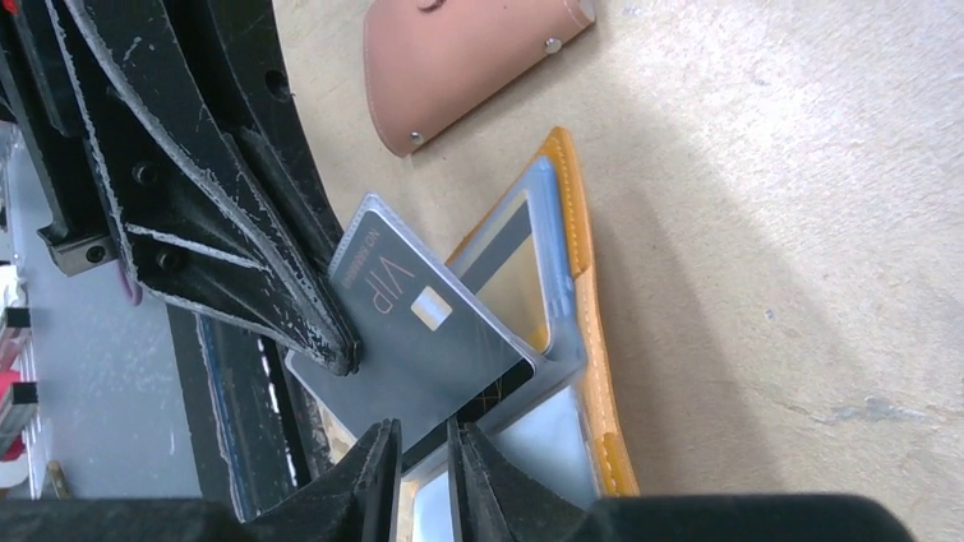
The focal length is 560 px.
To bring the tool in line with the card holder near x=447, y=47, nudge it right.
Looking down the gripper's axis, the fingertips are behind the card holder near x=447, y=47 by 16.0 cm.
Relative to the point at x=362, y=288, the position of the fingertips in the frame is lower.
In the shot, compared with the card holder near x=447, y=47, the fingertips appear lower.
